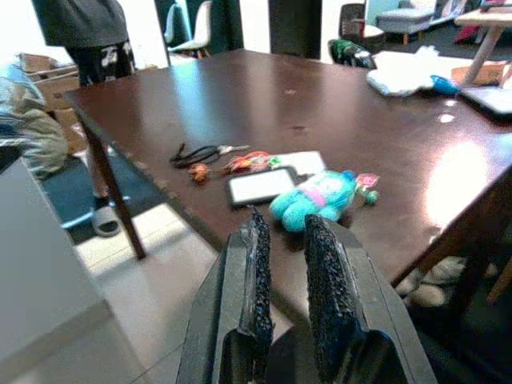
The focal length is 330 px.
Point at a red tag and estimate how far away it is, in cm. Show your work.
Location: (366, 180)
Endpoints: (358, 175), (375, 184)
Size in pixels = √((375 - 358)² + (184 - 175)²) = 19 px
Physical size ≈ 2.6 cm
Distance from the camera = focal length × physical size / size in pixels = 330 × 2.6 / 19 = 45.2 cm
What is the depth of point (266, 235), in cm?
9.5
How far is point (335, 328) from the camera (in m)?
0.070
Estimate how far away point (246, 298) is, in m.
0.072
